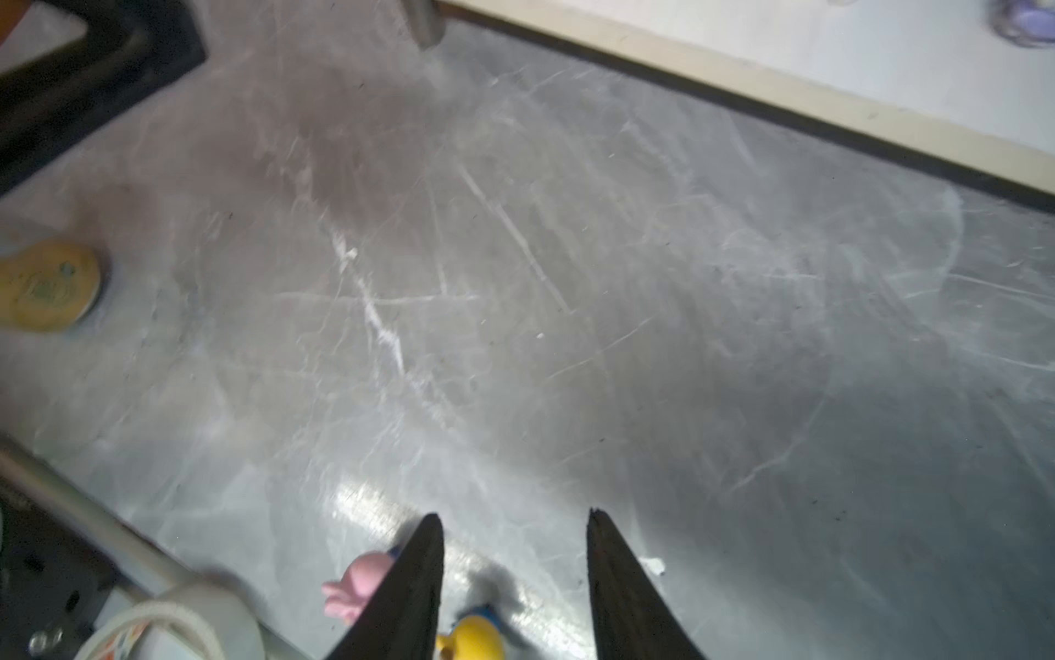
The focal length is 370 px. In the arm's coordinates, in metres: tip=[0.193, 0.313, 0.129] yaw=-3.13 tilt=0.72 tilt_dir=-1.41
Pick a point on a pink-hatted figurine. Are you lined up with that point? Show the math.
Pink-hatted figurine: at (349, 594)
Spot straight below the gripper: (543, 473)
Gap right in the picture ≈ -0.085 m
Gap up in the picture ≈ -0.045 m
Picture right, in the arm's axes = (cos(yaw), sin(yaw)) = (cos(-3.13), sin(-3.13)) = (-1.000, -0.012)
Picture up, in the arm's axes = (-sin(yaw), cos(yaw)) = (0.012, -1.000)
Move = gap right * picture right + gap up * picture up = -0.085 * (-1.000, -0.012) + (-0.045) * (0.012, -1.000) = (0.084, 0.046) m
Target = tip + move = (0.193, 0.313) + (0.084, 0.046) = (0.277, 0.359) m
Distance to move = sqrt(0.084^2 + 0.046^2) = 0.096 m
Lined up (within 0.02 m)? 0.096 >= 0.02, so no
